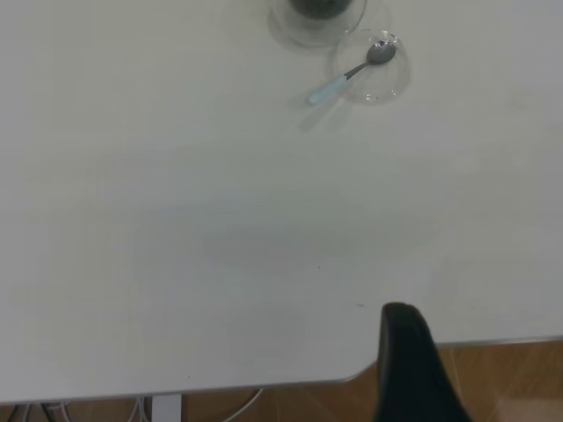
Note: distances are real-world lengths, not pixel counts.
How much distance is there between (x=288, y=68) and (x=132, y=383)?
0.35 metres

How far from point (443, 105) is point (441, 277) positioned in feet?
0.62

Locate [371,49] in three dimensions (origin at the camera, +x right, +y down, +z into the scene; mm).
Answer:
(97, -174, 594)

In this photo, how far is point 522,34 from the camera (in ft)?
2.01

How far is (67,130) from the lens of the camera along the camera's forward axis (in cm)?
54.6

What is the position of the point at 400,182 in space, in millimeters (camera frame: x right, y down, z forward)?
(115, -27, 531)

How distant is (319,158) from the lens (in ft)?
1.77

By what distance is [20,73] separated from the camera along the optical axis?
574mm

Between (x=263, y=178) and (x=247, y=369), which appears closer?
(x=247, y=369)

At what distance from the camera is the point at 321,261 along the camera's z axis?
495 mm

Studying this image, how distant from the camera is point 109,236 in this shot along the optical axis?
50.0 centimetres

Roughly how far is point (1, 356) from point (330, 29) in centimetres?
45.0

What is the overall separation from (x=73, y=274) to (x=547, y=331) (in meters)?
0.41

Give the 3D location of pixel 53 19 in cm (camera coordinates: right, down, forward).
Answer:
(-24.7, -20.8, 60.5)

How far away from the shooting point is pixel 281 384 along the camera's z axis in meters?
0.45

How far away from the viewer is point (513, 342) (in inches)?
18.45

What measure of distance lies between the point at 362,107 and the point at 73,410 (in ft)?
4.17

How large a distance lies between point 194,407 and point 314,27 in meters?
1.10

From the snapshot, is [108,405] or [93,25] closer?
[93,25]

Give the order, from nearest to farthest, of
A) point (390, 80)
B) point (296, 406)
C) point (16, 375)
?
point (16, 375) → point (390, 80) → point (296, 406)

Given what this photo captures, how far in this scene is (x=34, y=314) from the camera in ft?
1.54

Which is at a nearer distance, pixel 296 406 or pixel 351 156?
pixel 351 156

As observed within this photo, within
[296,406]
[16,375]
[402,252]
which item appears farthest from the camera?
[296,406]
